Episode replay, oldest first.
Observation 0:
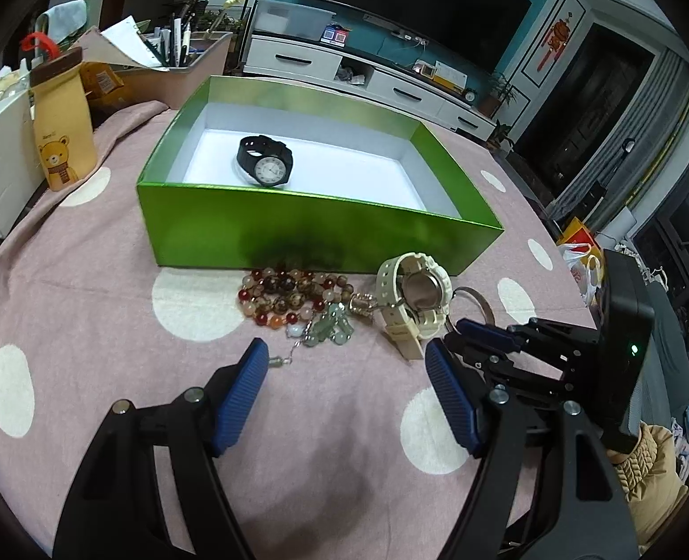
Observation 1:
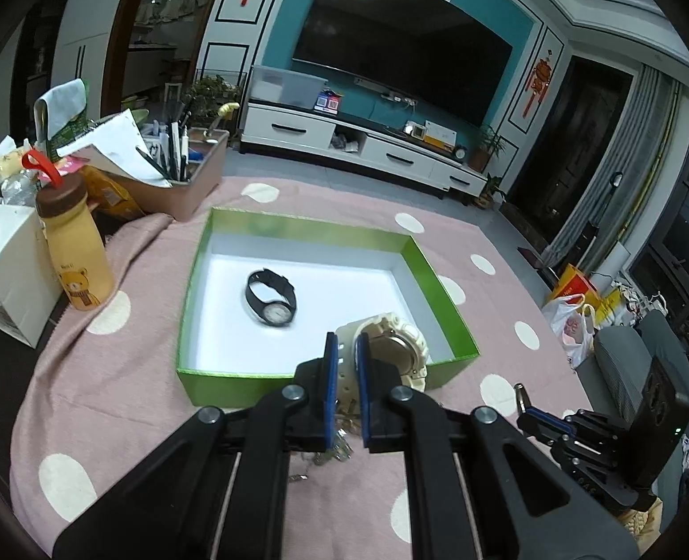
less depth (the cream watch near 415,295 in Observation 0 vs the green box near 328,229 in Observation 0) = green box
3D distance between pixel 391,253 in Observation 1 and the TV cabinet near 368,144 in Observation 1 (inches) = 64.4
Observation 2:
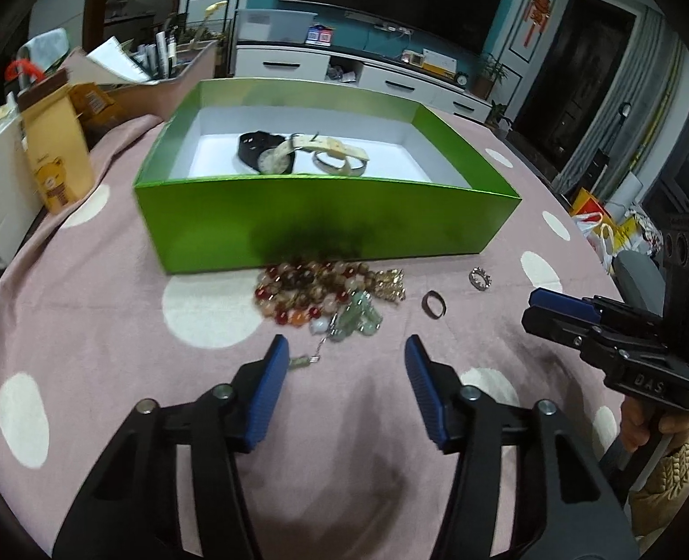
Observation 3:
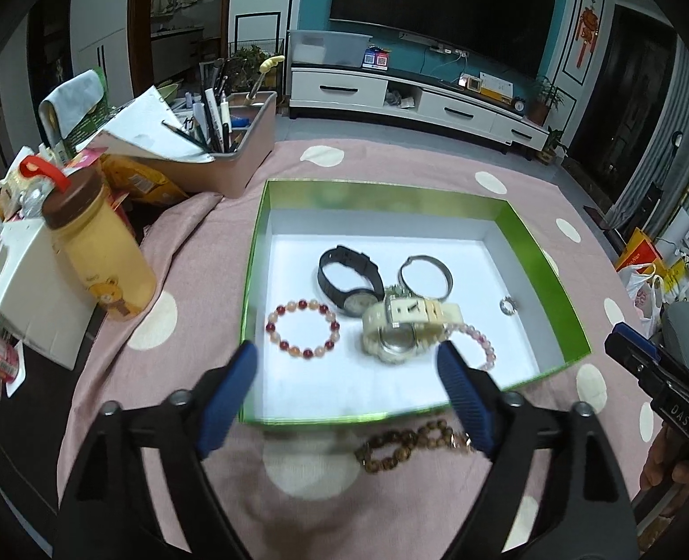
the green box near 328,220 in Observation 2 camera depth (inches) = 6.2
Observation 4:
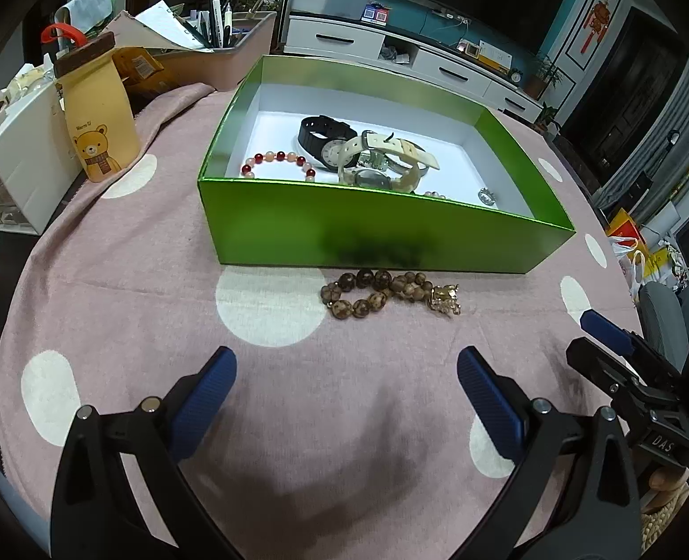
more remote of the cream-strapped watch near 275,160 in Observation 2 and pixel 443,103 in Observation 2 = pixel 443,103 in Observation 2
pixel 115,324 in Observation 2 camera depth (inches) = 5.0
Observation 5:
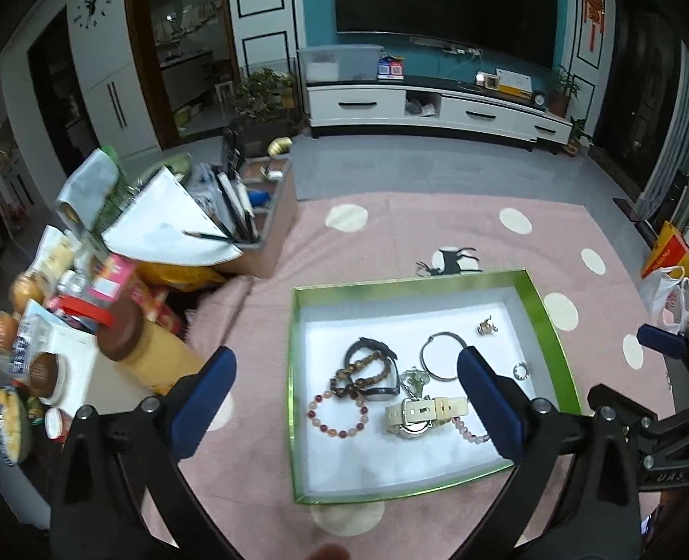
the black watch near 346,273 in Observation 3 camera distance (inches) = 10.7
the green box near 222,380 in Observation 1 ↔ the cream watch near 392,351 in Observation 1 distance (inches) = 4.5
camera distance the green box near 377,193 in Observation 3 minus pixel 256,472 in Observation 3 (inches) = 4.1
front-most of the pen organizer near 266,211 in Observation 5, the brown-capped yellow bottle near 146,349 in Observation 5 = brown-capped yellow bottle
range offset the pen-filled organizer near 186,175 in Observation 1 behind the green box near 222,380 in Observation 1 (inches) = 7.2
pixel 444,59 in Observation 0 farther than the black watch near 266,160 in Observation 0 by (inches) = 52.1
